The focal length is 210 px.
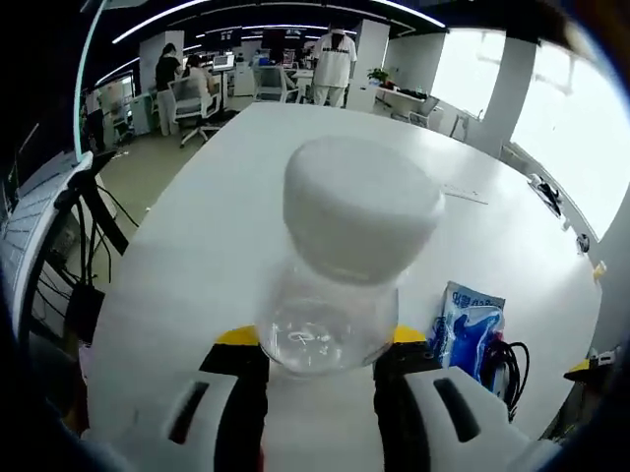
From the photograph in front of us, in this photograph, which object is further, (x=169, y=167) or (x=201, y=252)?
(x=169, y=167)

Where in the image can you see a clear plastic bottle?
[335,295]

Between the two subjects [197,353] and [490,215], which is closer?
[197,353]

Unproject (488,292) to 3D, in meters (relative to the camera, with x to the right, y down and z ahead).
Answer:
(0.253, 0.088, 0.228)

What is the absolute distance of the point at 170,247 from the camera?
215mm

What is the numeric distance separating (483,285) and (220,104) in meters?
3.02

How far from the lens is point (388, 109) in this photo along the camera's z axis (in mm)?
3452

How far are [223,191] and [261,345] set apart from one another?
278 millimetres

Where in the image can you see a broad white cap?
[359, 202]

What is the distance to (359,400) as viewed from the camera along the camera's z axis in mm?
136

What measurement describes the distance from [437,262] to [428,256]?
0.053 ft

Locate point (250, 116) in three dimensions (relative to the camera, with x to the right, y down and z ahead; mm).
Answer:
(-237, -396, 588)

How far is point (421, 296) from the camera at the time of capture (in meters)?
0.22

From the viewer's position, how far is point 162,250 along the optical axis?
0.21 meters

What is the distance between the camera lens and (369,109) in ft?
8.92

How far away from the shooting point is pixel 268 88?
6.469 ft

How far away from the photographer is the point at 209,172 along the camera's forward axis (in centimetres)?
33.4

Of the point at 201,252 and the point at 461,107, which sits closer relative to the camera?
the point at 201,252

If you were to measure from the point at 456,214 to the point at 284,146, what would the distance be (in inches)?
15.51

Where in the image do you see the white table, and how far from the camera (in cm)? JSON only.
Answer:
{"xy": [197, 256], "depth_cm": 21.5}
